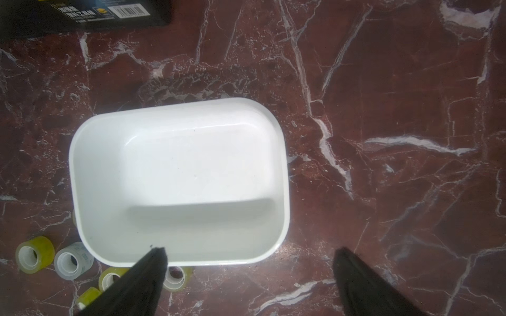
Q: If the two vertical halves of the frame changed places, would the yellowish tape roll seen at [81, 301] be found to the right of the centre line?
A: yes
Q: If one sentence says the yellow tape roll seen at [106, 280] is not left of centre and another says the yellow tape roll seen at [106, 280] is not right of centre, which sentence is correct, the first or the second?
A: the second
